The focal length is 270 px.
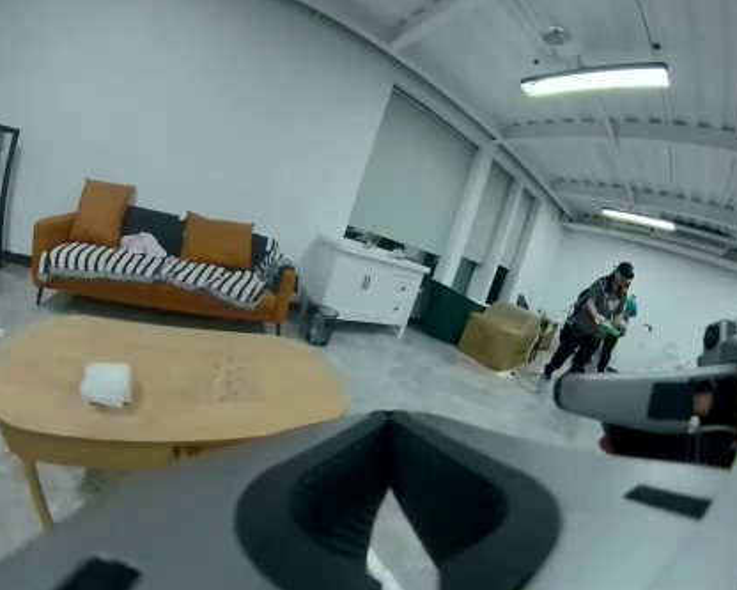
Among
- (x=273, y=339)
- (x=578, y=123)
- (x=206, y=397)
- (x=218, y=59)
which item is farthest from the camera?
(x=578, y=123)

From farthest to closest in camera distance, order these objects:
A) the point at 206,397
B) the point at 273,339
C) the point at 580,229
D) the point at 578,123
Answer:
the point at 580,229 → the point at 578,123 → the point at 273,339 → the point at 206,397

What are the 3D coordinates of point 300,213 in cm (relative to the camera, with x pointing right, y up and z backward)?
(-61.8, 72.6, -232.0)

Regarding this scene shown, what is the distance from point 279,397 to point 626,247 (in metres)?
6.22

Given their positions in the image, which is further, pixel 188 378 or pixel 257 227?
pixel 257 227

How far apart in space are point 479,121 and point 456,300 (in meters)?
2.21

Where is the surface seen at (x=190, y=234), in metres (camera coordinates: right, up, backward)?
(-1.292, 0.421, -1.743)

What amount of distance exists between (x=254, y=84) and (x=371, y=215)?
1677 millimetres

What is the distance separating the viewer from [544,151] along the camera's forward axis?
310.4 centimetres

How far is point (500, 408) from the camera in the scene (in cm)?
187.3

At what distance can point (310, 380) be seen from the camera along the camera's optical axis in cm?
83.2

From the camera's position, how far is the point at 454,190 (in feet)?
10.84

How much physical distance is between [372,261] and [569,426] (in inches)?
87.71

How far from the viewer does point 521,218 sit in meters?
4.28

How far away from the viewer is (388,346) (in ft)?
8.20

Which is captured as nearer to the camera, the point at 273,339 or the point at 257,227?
the point at 273,339

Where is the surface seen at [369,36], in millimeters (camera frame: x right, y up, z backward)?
(-39, 2298, -1805)

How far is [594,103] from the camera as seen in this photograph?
5.637 ft

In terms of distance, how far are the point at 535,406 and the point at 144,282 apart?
305.7 centimetres

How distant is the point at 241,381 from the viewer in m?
0.71

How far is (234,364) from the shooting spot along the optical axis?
0.77m

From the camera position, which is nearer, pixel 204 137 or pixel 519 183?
pixel 204 137

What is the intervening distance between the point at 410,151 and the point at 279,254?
1850 millimetres
